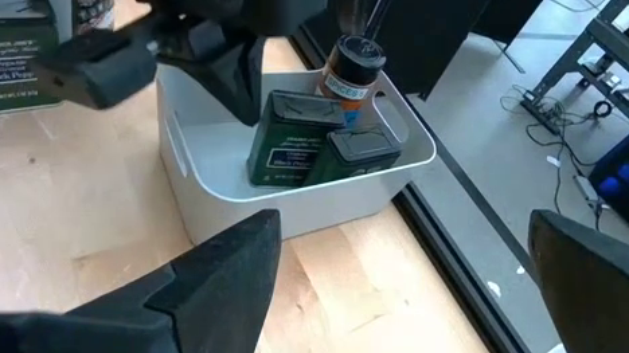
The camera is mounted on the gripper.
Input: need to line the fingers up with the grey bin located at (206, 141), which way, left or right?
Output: Left
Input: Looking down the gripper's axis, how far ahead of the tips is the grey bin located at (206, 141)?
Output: About 0.255 meters
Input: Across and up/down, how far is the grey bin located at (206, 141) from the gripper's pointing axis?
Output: Left 0.146 meters and down 0.068 meters
